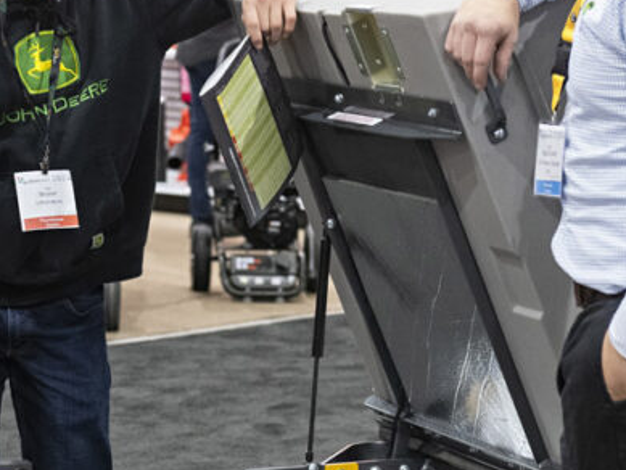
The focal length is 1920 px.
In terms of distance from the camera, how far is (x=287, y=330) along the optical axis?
7516 millimetres

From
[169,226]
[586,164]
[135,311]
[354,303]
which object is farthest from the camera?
[169,226]

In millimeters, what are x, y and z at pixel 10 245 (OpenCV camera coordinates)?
(-529, 18, 3339)

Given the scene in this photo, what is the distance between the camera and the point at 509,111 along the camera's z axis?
2967mm

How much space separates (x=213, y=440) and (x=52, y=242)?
8.19ft

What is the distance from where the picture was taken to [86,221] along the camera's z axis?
338cm

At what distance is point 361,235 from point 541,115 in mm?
577

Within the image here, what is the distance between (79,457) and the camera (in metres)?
3.49

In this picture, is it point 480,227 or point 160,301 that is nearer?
point 480,227

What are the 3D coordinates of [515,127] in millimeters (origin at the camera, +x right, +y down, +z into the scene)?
(307, -163, 2972)

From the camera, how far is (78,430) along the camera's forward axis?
137 inches

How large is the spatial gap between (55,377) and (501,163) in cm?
96

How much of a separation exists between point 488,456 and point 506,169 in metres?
0.63

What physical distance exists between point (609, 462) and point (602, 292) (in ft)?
0.72

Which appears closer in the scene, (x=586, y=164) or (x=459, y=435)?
(x=586, y=164)

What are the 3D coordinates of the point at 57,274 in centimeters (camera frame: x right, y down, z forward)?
(-45, 7, 339)

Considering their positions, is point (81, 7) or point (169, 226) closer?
point (81, 7)

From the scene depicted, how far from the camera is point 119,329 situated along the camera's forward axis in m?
7.47

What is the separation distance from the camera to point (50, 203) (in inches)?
131

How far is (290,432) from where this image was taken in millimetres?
5926

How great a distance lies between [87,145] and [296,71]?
0.39 metres

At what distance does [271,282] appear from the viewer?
8071 millimetres

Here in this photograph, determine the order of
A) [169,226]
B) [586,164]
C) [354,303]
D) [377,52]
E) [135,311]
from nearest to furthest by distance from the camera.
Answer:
[586,164], [377,52], [354,303], [135,311], [169,226]
